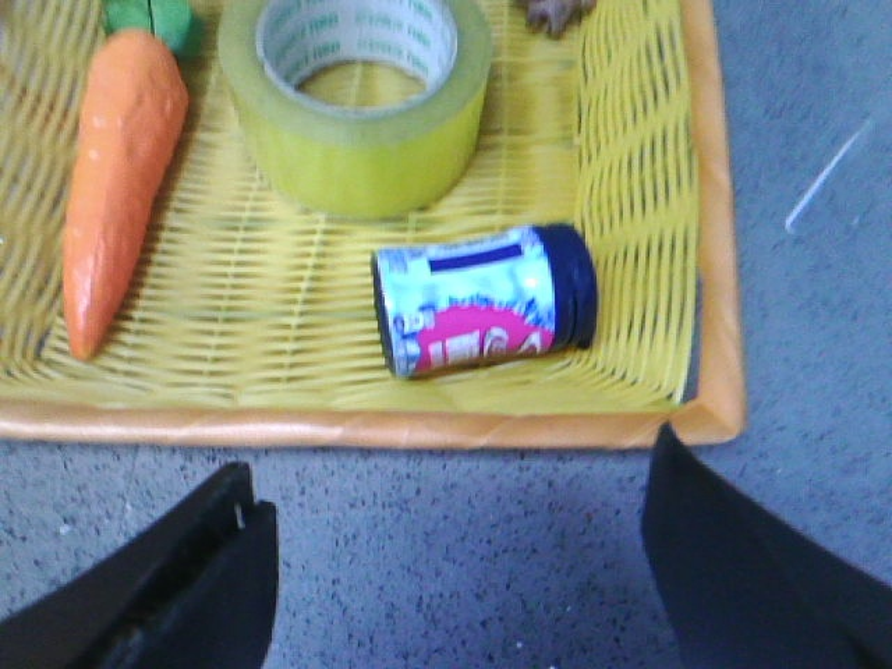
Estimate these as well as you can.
How big is the sideways gap from the hand to the tape at (351, 160), and which way in cm?
left 3.9 centimetres
The toy carrot at (134, 103) is to the right of the end effector, true? Yes or no?
no
how far ahead along the gripper direction is the toy carrot at (134, 103)
(Unit: cm)
20.0 centimetres
In a straight line, how far is the yellow basket at (243, 342) from the fingertips in cm?
18.3 centimetres
